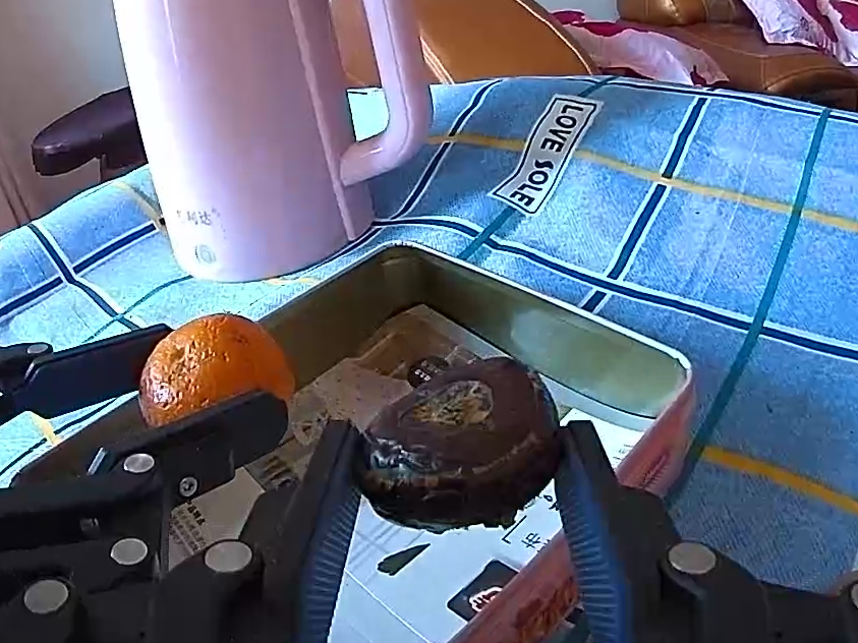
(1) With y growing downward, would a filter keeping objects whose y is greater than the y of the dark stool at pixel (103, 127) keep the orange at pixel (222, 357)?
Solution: yes
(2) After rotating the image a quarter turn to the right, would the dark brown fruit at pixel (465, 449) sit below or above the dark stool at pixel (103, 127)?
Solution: below
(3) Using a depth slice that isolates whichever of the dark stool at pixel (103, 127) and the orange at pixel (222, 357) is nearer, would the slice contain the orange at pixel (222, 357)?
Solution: yes
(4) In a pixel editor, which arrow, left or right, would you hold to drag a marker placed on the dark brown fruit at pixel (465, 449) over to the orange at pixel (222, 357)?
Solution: left
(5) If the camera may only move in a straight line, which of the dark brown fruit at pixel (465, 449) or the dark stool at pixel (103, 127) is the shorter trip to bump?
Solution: the dark brown fruit
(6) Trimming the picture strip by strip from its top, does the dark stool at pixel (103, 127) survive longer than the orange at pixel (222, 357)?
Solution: no
